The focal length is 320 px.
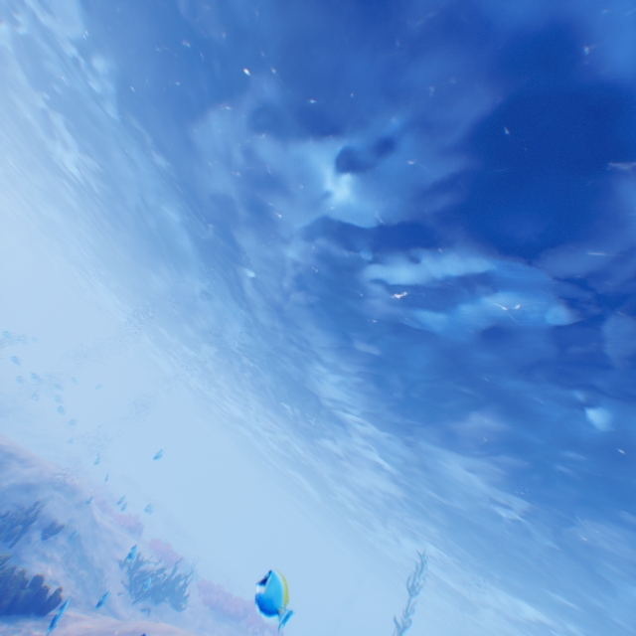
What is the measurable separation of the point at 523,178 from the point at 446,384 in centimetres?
743

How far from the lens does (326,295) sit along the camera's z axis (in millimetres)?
12648

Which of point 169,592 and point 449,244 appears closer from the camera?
point 449,244

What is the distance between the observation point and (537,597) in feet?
60.9

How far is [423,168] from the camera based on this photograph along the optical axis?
7.38 metres

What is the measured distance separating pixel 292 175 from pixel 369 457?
17822mm

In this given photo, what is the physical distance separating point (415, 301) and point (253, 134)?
7207 millimetres

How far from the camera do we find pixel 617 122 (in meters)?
5.13

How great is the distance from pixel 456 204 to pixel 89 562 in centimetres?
1580

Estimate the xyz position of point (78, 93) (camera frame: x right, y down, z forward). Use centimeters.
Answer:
(-1088, -1016, 1441)

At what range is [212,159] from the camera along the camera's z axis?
11.7m

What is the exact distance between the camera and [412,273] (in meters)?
9.44

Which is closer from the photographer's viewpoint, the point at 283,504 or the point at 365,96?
the point at 365,96

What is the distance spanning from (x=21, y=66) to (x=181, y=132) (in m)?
12.2

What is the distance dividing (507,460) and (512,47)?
42.2 ft

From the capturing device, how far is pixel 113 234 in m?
23.6

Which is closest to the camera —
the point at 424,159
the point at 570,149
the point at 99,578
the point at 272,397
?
the point at 570,149

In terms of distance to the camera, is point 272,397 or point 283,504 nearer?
point 272,397

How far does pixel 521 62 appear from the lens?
5359 millimetres

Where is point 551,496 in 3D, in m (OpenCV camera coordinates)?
(8.82, 6.75, 12.03)

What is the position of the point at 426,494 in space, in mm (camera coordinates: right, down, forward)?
(6448, 10452, 18844)

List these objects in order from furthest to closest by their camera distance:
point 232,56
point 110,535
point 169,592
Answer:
point 110,535 > point 169,592 > point 232,56

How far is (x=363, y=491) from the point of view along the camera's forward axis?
26.2 metres
